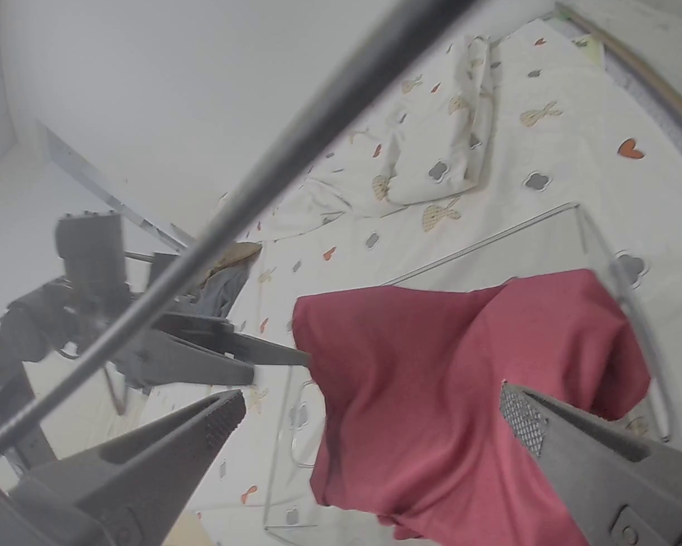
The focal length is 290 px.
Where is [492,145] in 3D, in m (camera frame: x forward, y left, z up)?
(0.465, -0.279, 0.236)

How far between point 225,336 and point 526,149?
1.681ft

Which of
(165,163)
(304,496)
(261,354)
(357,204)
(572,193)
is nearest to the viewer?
(261,354)

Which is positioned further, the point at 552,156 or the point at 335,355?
the point at 552,156

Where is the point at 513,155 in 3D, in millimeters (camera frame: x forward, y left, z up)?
(417, -292, 200)

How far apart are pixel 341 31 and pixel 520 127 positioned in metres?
0.762

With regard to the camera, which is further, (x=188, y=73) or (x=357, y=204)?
(x=188, y=73)

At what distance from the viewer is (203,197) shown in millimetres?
1937

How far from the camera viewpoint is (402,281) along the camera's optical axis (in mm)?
466

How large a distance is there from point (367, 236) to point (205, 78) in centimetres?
115.6

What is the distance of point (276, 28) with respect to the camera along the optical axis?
2.782 feet

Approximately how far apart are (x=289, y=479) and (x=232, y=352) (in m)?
0.325

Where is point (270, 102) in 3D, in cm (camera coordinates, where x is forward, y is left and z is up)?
(114.6, 32.7, 73.9)

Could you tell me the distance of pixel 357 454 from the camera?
238mm

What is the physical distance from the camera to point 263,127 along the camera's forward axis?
127.4 cm

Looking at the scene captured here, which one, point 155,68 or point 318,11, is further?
point 155,68

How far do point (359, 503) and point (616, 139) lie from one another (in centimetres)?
54.6

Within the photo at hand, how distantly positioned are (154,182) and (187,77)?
1102 mm

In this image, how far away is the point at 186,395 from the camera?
0.934 metres

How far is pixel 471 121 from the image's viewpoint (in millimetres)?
482

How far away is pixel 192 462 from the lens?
67 mm

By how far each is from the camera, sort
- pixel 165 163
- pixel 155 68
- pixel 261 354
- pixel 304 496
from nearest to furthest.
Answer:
pixel 261 354 → pixel 304 496 → pixel 155 68 → pixel 165 163

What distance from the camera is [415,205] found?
54.8 cm
